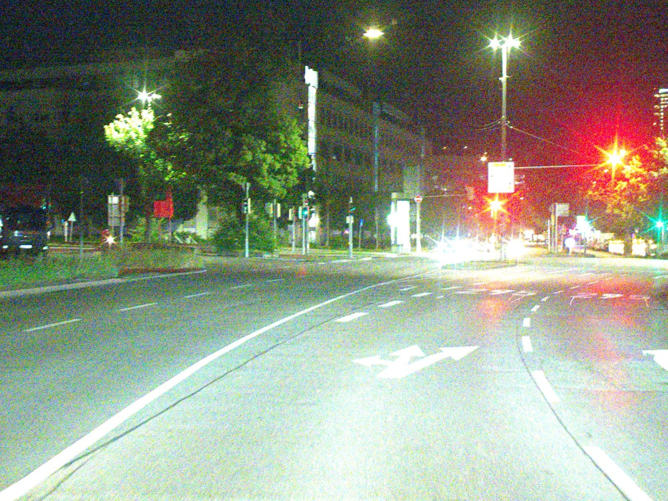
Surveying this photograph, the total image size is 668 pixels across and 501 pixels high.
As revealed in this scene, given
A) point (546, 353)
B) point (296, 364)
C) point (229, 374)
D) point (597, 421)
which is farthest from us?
point (546, 353)

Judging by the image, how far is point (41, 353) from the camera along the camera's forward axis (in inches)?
706

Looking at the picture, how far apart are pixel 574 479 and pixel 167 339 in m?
11.7

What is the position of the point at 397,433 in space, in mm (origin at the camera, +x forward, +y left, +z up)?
(11430, -501, -1433)

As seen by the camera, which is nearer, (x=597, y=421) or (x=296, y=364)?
(x=597, y=421)

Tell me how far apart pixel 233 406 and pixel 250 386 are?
1.70m

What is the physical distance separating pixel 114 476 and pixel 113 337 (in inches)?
463

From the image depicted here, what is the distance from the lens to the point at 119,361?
1713cm

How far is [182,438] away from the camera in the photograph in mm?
11093

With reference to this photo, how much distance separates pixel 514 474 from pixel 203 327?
14.4 m

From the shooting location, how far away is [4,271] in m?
32.1

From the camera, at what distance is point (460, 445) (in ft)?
35.9

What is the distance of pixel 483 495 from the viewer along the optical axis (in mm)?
8770

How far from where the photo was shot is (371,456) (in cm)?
1028

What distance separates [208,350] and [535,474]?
9948 millimetres

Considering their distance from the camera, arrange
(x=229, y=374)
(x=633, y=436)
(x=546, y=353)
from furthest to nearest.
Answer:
(x=546, y=353)
(x=229, y=374)
(x=633, y=436)

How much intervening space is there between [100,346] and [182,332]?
11.0 ft

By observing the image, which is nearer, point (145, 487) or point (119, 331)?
point (145, 487)

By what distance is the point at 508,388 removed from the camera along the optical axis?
1499 centimetres

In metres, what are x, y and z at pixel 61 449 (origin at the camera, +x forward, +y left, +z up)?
(10.29, 1.94, -1.40)

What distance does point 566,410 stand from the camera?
1320cm

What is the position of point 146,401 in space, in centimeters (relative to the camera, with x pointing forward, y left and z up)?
(1334, 173, -138)

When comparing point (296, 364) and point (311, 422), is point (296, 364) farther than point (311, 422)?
Yes
